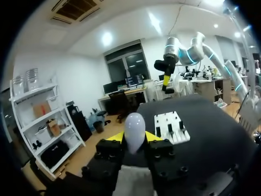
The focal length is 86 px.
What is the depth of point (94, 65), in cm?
285.1
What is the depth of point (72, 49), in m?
1.664
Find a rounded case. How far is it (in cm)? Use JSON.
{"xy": [135, 129], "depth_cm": 8.8}
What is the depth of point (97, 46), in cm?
222.3
